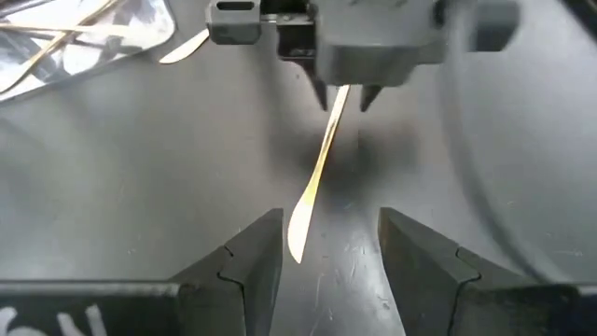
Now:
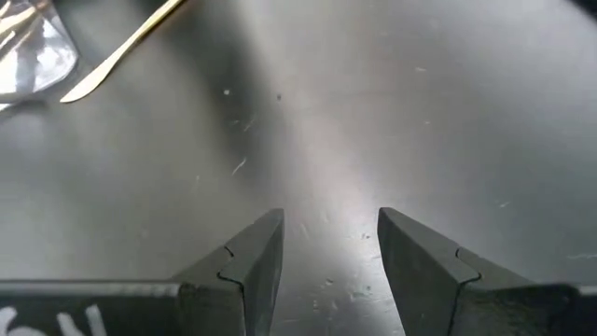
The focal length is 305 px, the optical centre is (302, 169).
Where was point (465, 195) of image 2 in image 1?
[481, 192]
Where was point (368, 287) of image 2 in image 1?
hidden
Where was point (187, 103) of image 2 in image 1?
[263, 80]
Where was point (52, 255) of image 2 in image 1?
[144, 180]
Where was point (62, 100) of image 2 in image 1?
[160, 60]
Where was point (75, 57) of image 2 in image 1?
[172, 28]
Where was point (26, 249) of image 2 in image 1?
[124, 172]
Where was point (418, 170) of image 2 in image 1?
[445, 166]
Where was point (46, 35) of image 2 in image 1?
[152, 4]
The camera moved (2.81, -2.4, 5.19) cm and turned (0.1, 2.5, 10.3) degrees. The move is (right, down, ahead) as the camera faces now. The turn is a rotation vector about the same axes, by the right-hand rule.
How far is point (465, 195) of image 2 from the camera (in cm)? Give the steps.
Same point in image 1: (481, 192)
Lens distortion: small
Corrected for the turn = (481, 192) rotated by (-0.1, -2.5, -10.3) degrees = (465, 162)
Shift in y = 162 - 195 = -33 px
Pixels from centre = 162 - 169 = -7 px
Depth = (focal length * move down - pixels from centre * move ahead) / shift = (305 * (-2.4) - (-7) * 5.19) / (-33) = (-732 - (-36.33)) / (-33) = -695.67 / (-33) = 21.1 cm
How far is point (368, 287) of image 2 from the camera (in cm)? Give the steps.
Same point in image 1: hidden, so can't triangulate
Depth by eye ~ 18.4 cm
